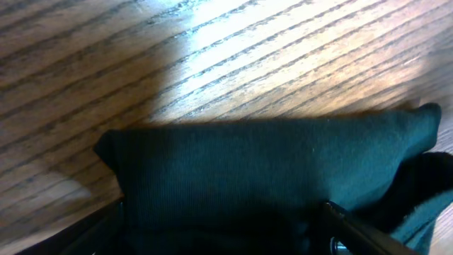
fingers-to-dark fabric at <227, 183> vertical offset, gripper frame: 17 millimetres up
fingertip-to-dark fabric at <227, 183> lateral offset: 1 millimetre right
the dark fabric at <227, 183> z distance from camera: 84 millimetres
